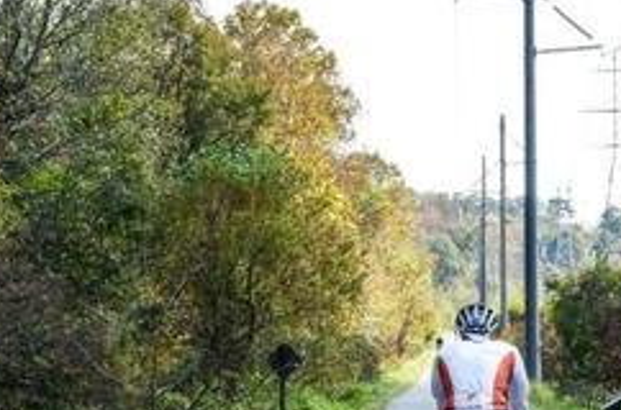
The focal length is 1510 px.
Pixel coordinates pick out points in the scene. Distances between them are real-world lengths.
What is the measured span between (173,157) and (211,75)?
7716 millimetres

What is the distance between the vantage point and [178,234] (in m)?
33.1

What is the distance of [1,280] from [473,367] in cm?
1582

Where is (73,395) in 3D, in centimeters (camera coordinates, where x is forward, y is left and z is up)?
(2590, 405, -327)

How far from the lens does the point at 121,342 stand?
94.7 ft

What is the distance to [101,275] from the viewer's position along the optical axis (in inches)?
1185

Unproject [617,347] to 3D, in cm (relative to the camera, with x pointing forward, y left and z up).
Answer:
(3936, -805, -374)

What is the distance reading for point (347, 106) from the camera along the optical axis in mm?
59687

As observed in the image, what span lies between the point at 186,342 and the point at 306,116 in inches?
847

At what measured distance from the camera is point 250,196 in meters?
33.9

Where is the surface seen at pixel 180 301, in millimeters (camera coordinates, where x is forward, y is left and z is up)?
(33751, 2883, -2147)

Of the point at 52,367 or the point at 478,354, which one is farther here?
the point at 52,367

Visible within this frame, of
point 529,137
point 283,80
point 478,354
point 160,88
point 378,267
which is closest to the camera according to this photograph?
point 478,354

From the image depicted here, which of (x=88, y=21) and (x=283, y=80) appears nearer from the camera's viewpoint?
(x=88, y=21)

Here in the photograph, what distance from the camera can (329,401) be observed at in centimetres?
4570

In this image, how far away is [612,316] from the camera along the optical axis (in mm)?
39487

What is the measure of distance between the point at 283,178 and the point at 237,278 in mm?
2529

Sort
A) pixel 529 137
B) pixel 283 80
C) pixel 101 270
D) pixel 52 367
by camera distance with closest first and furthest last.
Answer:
pixel 52 367, pixel 101 270, pixel 529 137, pixel 283 80

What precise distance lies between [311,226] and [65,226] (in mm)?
8258

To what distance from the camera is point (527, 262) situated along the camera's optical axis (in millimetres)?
35819

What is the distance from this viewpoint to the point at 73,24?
108 ft

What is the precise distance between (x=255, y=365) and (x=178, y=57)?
11642 millimetres

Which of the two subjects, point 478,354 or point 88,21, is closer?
point 478,354
